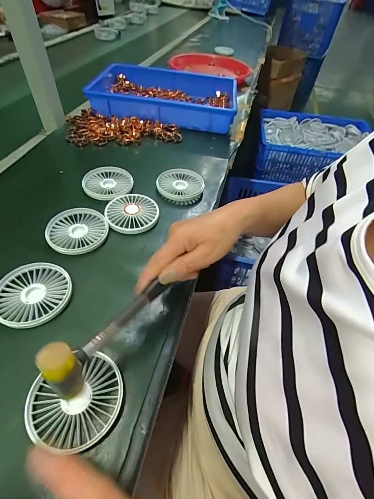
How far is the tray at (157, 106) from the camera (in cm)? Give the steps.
Endpoints: (82, 88), (236, 110)
True span ≈ 42.6 cm
Span in the image = √((236 - 82)² + (110 - 88)²) = 156 px
Focal length ≈ 260 px
Distance = focal length · true span / span in the image = 260 · 42.6 / 156 = 71.0 cm
